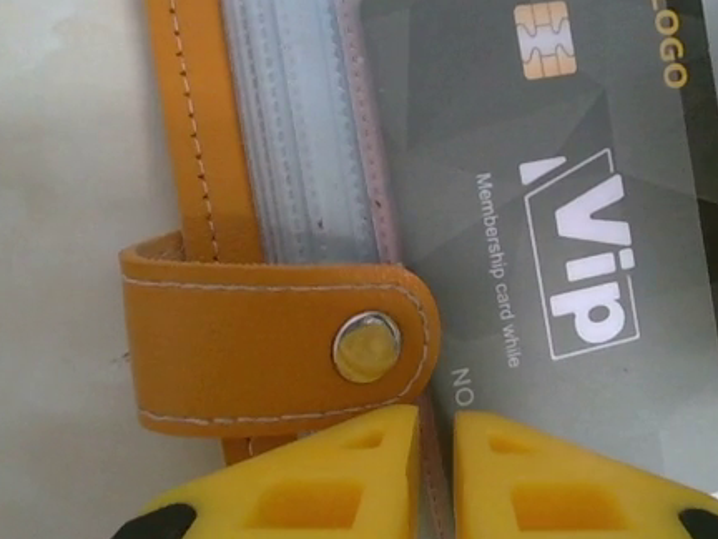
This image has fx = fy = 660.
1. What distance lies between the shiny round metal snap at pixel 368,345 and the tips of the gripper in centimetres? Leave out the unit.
2.1
